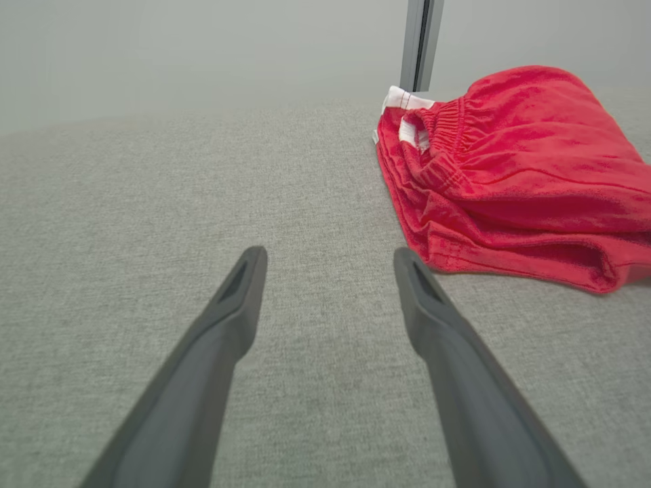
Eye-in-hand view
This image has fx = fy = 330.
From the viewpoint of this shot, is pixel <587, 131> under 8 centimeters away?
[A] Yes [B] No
B
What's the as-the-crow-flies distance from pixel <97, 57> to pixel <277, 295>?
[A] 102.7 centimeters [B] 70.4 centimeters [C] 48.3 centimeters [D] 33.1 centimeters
B
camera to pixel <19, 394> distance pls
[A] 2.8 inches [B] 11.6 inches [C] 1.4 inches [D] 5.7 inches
D
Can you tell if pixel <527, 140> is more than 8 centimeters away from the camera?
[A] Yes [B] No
A
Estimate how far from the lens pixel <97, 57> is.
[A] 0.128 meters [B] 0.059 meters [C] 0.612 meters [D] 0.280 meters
C
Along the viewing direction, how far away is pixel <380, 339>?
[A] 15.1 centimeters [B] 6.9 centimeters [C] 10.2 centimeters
A
